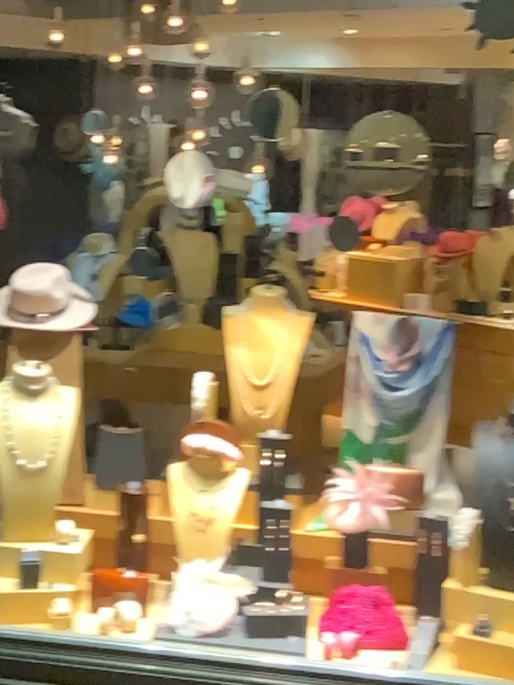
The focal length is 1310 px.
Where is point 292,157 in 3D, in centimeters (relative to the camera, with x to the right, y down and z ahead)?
(9, -44, 315)

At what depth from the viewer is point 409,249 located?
3167 millimetres

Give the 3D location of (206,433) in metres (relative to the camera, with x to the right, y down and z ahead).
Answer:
(-0.15, 0.26, 3.91)

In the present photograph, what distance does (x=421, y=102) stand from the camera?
123 inches

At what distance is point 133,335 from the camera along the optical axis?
3.93 meters

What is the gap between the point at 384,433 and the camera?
4085 mm

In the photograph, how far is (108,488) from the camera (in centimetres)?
398

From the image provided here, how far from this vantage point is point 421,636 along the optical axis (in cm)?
351

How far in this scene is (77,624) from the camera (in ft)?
11.4

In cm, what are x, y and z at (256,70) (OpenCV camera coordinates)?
(0, -65, 312)

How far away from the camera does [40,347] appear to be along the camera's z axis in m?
4.00

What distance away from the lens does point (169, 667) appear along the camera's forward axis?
330cm
